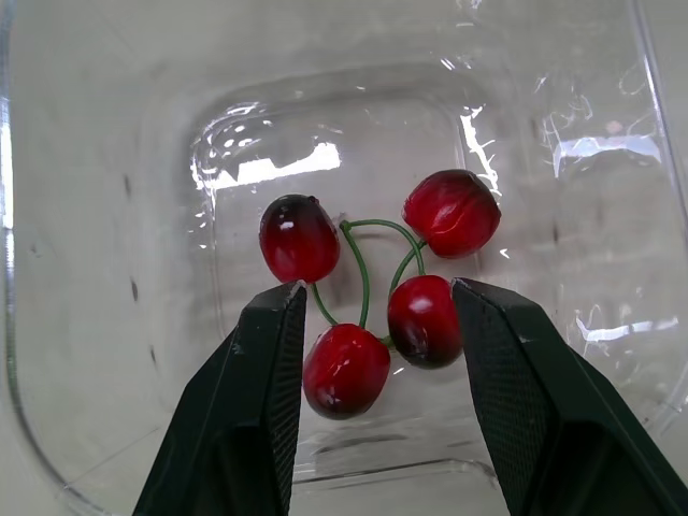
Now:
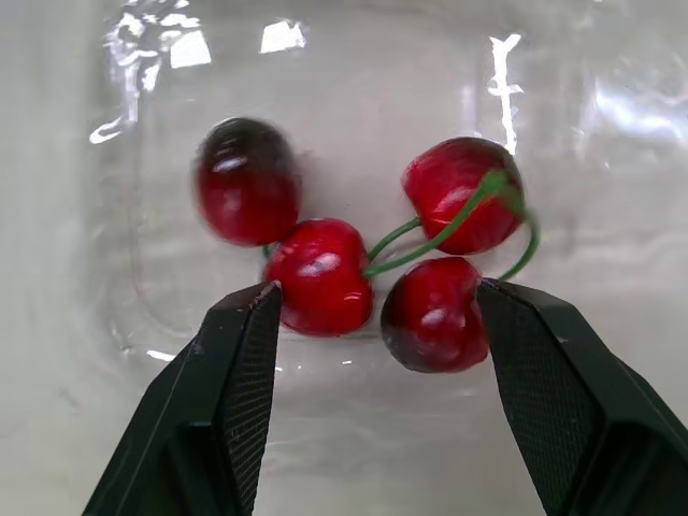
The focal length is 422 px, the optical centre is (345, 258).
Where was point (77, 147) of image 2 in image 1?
[171, 236]
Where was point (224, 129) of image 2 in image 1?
[278, 203]
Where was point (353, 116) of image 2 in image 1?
[369, 182]
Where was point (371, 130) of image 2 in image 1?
[384, 189]
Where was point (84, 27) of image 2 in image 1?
[176, 155]
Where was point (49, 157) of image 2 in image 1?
[156, 246]
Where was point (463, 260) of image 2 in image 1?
moved
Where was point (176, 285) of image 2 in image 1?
hidden
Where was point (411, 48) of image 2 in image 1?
[405, 127]
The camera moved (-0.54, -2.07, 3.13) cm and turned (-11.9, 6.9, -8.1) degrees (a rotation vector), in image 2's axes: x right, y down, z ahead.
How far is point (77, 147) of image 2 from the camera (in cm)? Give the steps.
Same point in image 1: (171, 236)
Lens distortion: small
With the camera's turn undone = (171, 236) rotated by (11.9, -6.9, 8.1) degrees = (111, 111)
Disparity in y = 111 − 147 = -36 px
Pixels from centre = 111 − 258 = -147 px
Depth = (focal length × move down − pixels from centre × move ahead) / disparity = (422 × (-2.07) − (-147) × 3.13) / (-36) = (-873.54 − (-460.11)) / (-36) = -413.43 / (-36) = 11.5 cm
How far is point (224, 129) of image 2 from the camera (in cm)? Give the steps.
Same point in image 1: (278, 203)
Lens distortion: small
With the camera's turn undone = (278, 203) rotated by (11.9, -6.9, 8.1) degrees = (235, 94)
Disparity in y = 94 − 129 = -35 px
Pixels from centre = 94 − 258 = -164 px
Depth = (focal length × move down − pixels from centre × move ahead) / disparity = (422 × (-2.07) − (-164) × 3.13) / (-35) = (-873.54 − (-513.32)) / (-35) = -360.22 / (-35) = 10.3 cm
